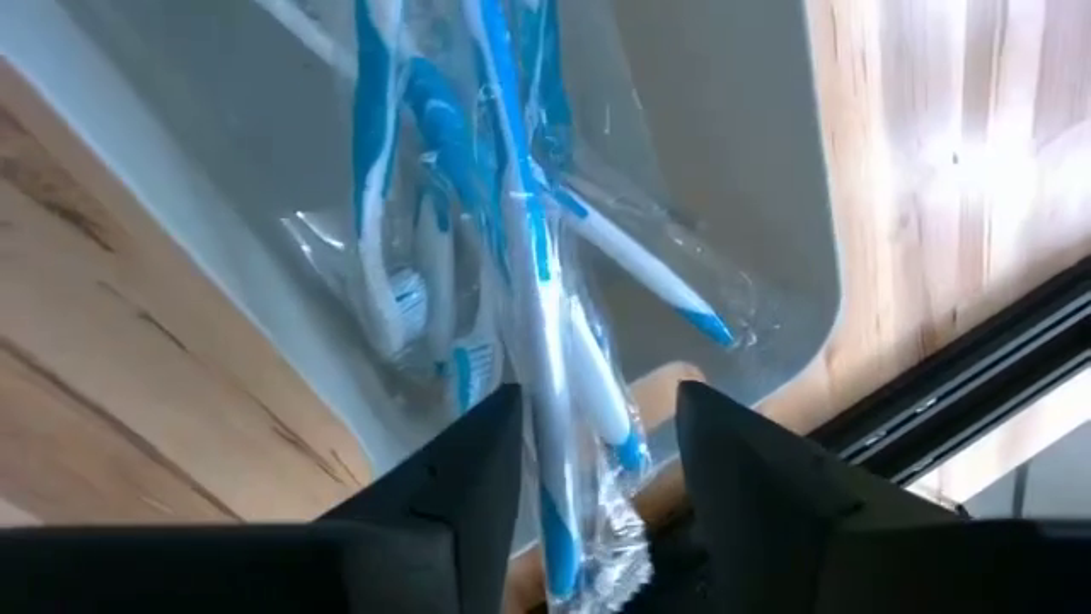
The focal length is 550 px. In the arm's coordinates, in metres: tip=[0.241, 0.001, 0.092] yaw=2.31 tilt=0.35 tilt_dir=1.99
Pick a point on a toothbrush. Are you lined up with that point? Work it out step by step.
Toothbrush: pixel (524, 222)
Where the gripper would land: (564, 334)
Gap right in the picture ≈ -0.008 m
Gap up in the picture ≈ 0.028 m
Picture right, in the arm's axes = (cos(yaw), sin(yaw)) = (cos(2.31), sin(2.31)) = (-0.674, 0.739)
Picture up, in the arm's axes = (-sin(yaw), cos(yaw)) = (-0.739, -0.674)
Move = gap right * picture right + gap up * picture up = -0.008 * (-0.674, 0.739) + 0.028 * (-0.739, -0.674) = (-0.015, -0.025) m
Goal = tip + move = (0.241, 0.001) + (-0.015, -0.025) = (0.226, -0.024) m
Distance to move = sqrt((-0.015)^2 + (-0.025)^2) = 0.029 m
Lined up (within 0.02 m)? 0.029 >= 0.02, so no
